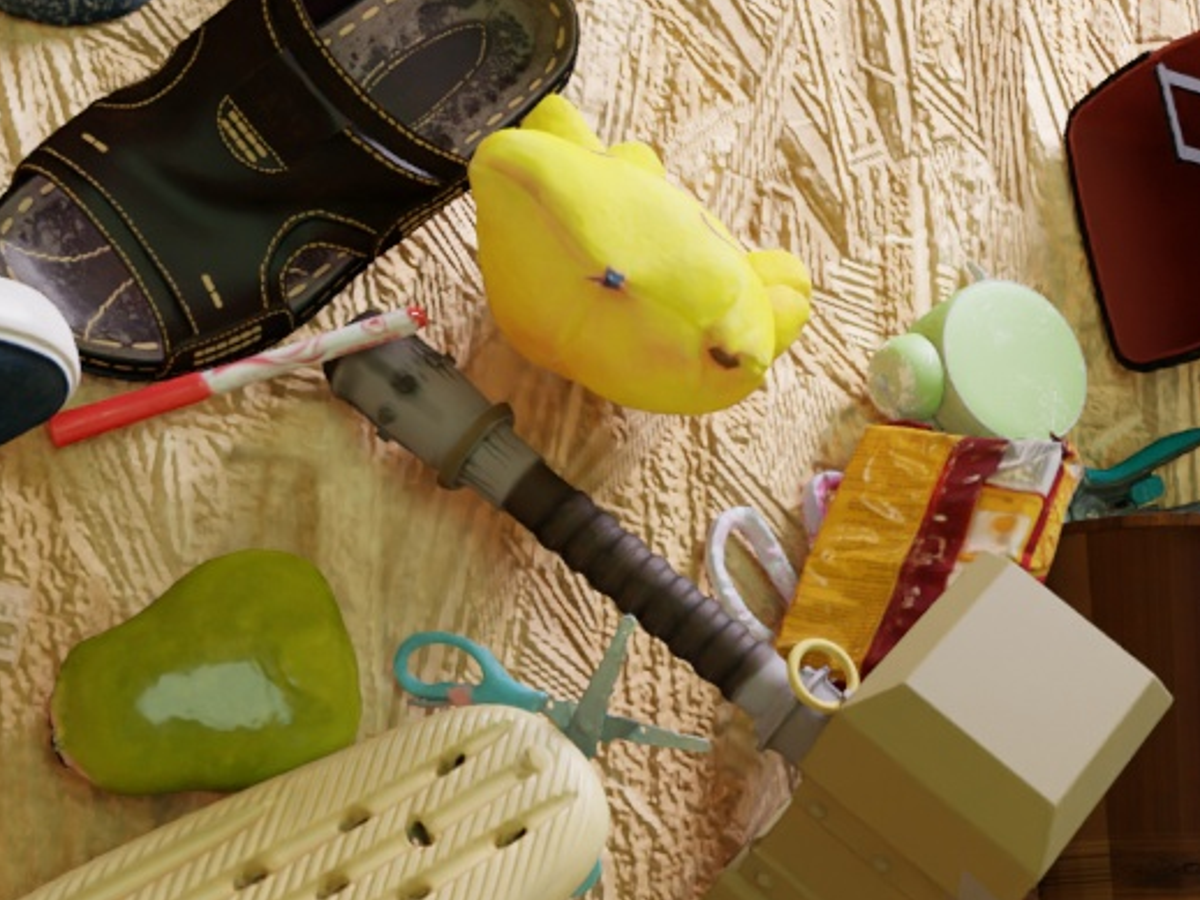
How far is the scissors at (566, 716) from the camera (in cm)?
78.0
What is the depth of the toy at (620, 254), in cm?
80.1
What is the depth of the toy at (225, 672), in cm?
74.5
